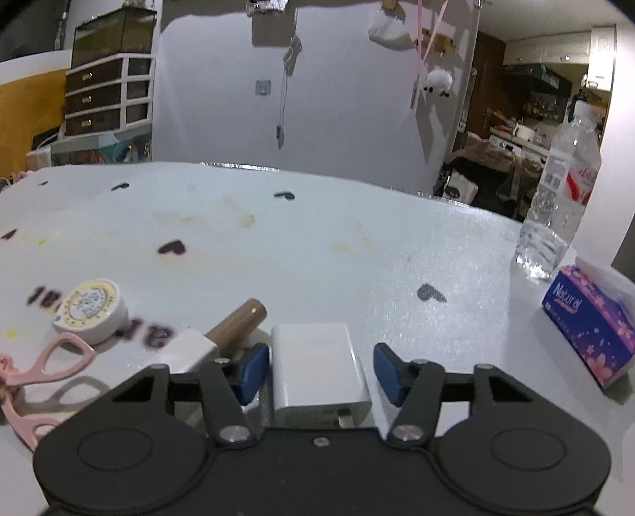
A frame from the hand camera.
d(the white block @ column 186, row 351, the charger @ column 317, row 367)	6.2 centimetres
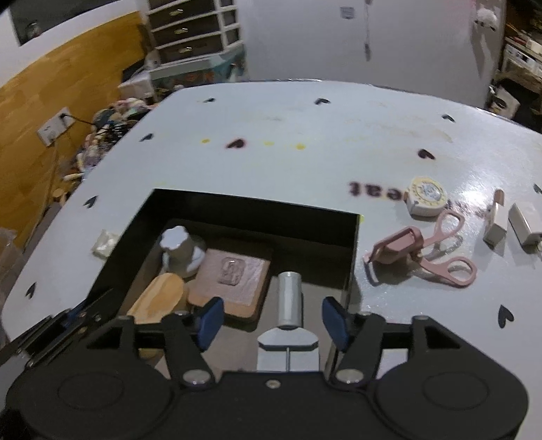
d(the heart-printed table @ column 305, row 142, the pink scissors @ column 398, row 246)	22.4 centimetres
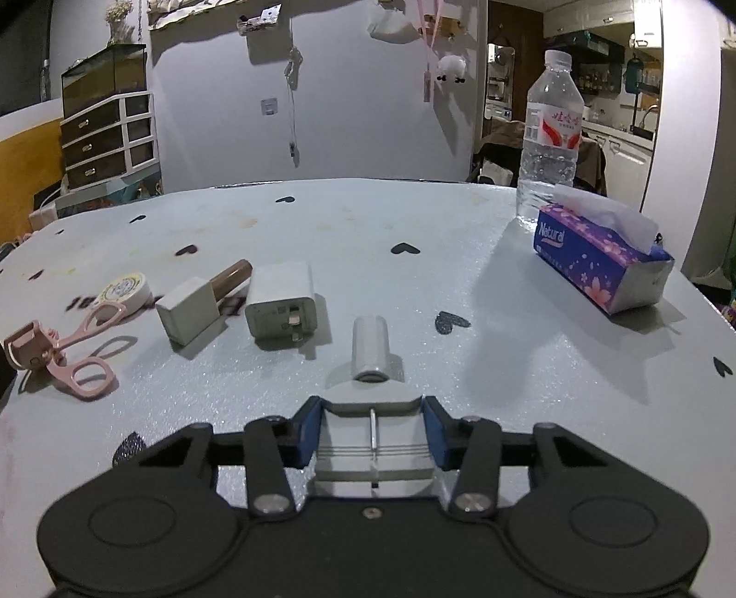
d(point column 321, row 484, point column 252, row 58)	117.6 centimetres
